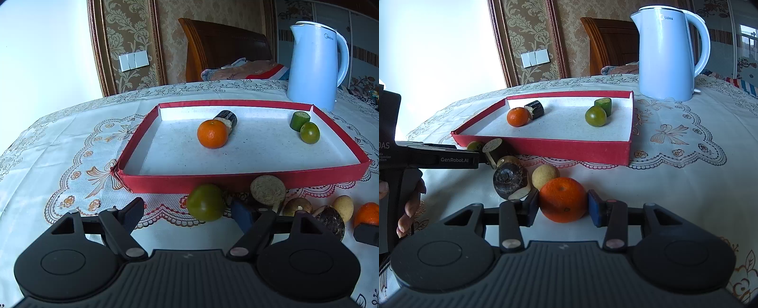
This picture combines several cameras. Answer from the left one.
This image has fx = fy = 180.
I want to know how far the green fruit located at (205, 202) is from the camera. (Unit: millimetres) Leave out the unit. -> 141
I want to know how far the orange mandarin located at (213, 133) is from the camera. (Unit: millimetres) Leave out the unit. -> 228
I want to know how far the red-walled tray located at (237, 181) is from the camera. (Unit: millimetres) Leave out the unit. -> 159
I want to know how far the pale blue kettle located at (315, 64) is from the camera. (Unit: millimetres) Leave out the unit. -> 304
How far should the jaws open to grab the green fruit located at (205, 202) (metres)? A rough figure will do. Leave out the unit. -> 0.03
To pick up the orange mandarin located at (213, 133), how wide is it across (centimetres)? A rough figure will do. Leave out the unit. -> 4
